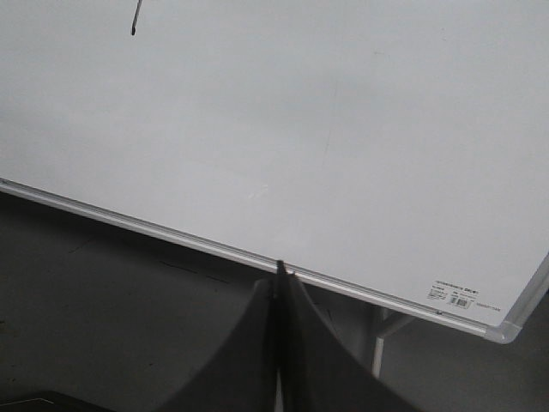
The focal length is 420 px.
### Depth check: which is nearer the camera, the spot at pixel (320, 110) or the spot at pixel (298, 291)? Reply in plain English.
Between the spot at pixel (320, 110) and the spot at pixel (298, 291), the one more in the foreground is the spot at pixel (298, 291).

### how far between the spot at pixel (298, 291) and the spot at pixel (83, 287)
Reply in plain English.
The spot at pixel (298, 291) and the spot at pixel (83, 287) are 117.6 cm apart.

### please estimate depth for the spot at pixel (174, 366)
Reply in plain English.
The spot at pixel (174, 366) sits 106.3 cm from the camera.

